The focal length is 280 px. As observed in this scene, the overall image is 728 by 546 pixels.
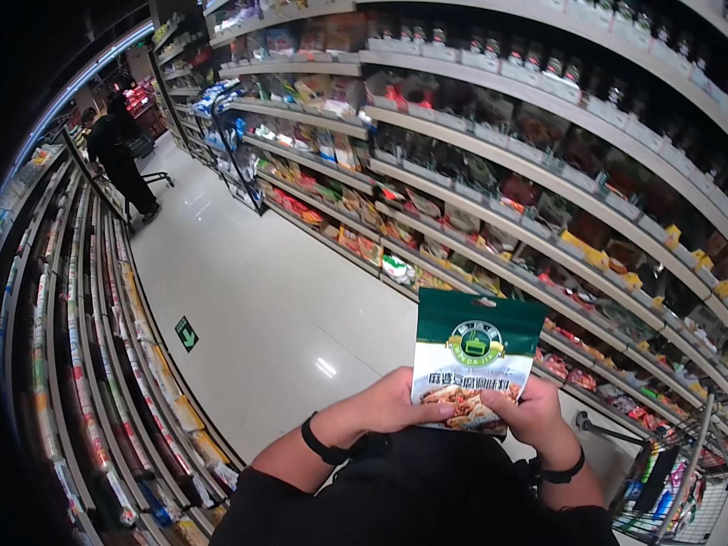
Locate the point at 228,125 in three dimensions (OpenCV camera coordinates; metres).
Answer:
(-1.002, -1.020, 1.600)

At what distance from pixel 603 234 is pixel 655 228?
0.18 metres

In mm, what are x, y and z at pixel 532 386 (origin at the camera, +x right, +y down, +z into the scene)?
(175, 122, 239)

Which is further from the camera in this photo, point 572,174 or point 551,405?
point 572,174

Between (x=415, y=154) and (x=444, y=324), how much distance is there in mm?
801

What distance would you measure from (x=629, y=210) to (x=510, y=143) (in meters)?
0.36

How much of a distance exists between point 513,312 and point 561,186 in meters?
0.54

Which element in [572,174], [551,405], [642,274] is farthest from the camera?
[642,274]

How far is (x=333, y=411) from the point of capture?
299 mm

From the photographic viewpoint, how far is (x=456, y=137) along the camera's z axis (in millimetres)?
681

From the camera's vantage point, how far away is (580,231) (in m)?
0.62

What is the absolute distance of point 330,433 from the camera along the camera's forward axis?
0.29m

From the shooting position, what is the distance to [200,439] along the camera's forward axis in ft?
3.62

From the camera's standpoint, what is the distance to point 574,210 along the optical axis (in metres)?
0.60

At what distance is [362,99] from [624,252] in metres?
1.04

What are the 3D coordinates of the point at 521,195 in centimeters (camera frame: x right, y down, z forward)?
(46.0, -23.9, 71.6)

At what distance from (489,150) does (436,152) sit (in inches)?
9.95

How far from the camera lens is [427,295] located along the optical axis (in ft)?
0.89

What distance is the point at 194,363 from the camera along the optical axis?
1.58 m

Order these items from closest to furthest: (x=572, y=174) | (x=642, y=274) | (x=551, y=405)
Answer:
(x=551, y=405), (x=572, y=174), (x=642, y=274)

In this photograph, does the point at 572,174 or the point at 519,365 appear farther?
the point at 572,174

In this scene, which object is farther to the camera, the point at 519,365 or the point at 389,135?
the point at 389,135

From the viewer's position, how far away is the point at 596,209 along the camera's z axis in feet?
1.66
